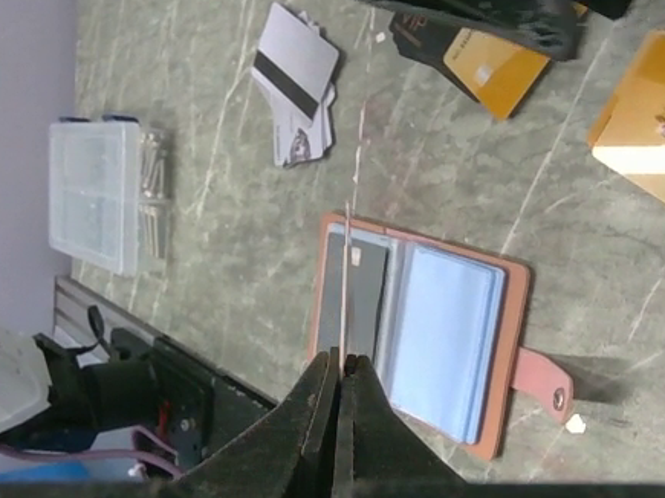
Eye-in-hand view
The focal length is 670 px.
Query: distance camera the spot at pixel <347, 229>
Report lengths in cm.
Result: approx. 41.1 cm
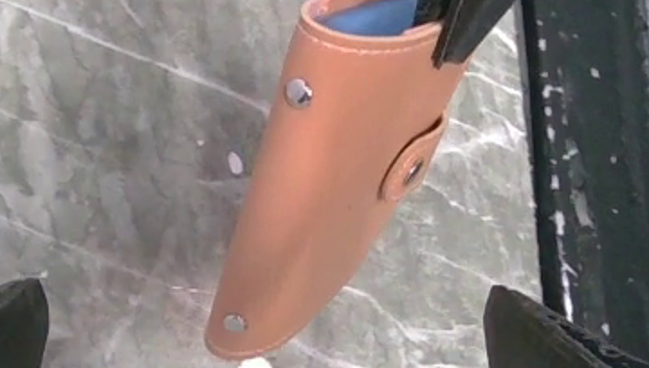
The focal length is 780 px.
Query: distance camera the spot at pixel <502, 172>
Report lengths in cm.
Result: approx. 34.4 cm
